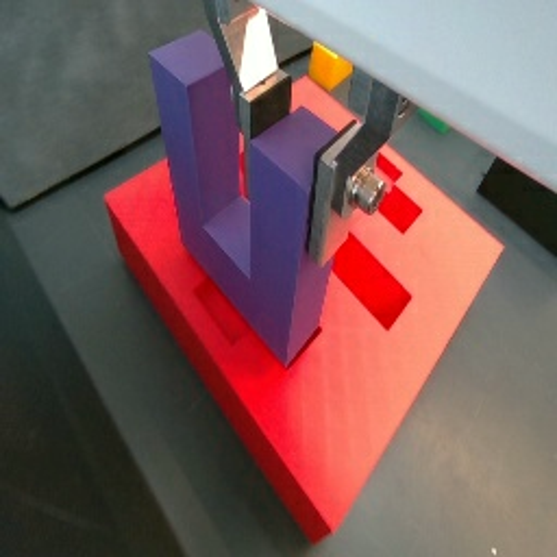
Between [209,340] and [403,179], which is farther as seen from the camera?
[403,179]

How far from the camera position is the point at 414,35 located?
0.065 m

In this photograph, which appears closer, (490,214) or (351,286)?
(351,286)

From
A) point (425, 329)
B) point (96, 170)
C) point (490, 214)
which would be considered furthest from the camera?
point (490, 214)

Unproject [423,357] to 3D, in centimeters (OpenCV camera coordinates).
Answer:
(10.0, 3.8, 22.4)

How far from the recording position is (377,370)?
215 mm

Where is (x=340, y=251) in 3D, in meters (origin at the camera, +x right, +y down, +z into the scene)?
(0.057, -0.019, 0.284)

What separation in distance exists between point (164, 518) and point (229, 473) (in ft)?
0.146

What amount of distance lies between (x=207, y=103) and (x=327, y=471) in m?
0.156

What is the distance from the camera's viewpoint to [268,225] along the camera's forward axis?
0.147 m

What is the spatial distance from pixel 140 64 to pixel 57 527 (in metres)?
0.337

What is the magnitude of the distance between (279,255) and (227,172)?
66mm

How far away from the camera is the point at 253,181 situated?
14.0 centimetres

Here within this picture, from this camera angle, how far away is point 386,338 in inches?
8.95

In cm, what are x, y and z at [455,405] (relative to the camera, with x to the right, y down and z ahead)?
(14.7, 7.5, 27.0)

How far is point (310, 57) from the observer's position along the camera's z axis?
496 millimetres

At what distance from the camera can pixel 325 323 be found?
227mm

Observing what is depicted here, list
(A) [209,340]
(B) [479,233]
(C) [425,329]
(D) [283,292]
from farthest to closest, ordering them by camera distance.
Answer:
(B) [479,233]
(C) [425,329]
(A) [209,340]
(D) [283,292]

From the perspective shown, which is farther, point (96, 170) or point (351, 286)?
point (96, 170)

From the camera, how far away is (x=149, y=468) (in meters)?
0.223

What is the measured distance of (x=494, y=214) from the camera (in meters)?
0.384

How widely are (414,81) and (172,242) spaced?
0.200 m
